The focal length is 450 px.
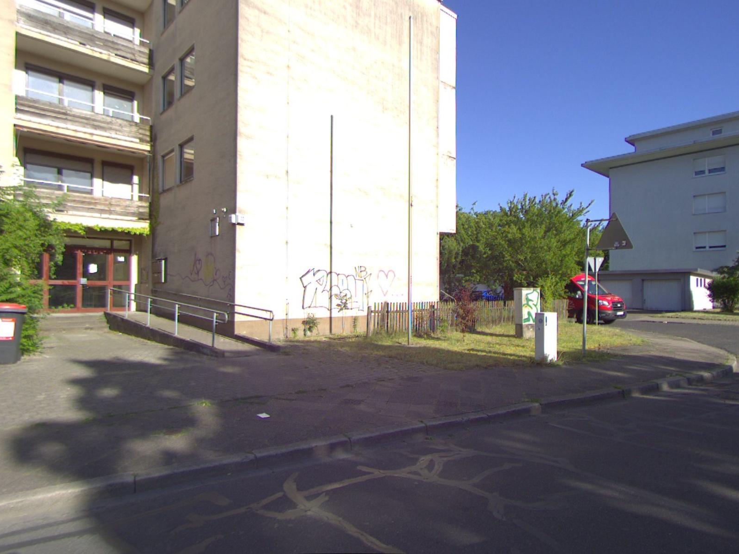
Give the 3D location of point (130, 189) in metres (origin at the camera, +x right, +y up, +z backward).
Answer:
(-9.26, 3.25, -17.29)

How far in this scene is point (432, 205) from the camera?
17.3 m

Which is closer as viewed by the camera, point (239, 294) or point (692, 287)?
point (239, 294)

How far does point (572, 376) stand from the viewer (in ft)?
25.8

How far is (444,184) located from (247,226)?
906 centimetres

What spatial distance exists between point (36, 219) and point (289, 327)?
661cm

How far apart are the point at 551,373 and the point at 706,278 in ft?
92.9

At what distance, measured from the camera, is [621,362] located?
30.7ft

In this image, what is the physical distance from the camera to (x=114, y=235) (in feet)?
55.5

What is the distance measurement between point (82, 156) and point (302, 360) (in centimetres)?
1300

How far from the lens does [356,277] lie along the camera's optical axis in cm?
1460

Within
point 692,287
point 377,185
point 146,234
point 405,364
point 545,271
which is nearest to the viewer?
point 405,364

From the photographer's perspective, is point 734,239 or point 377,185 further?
point 734,239

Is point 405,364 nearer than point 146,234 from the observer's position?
Yes

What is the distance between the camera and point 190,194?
1366 cm

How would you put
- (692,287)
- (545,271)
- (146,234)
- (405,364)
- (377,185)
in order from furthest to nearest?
1. (692,287)
2. (545,271)
3. (146,234)
4. (377,185)
5. (405,364)

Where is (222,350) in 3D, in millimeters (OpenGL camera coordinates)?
(-3182, -1538, -9743)

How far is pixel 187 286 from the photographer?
13.7 m

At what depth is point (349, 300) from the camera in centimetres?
1439

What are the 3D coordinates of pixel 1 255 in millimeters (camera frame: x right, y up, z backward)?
(-7276, 405, -8761)

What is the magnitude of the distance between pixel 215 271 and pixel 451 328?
278 inches

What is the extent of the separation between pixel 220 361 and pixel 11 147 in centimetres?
1222

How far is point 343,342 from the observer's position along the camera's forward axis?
11.1 meters
